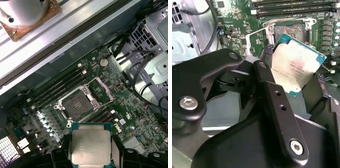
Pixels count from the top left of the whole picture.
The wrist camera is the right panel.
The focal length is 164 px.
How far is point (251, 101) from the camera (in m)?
0.097
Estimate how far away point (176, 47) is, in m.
0.254
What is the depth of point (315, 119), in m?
0.119
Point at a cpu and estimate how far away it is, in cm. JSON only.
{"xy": [296, 66], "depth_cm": 14.4}
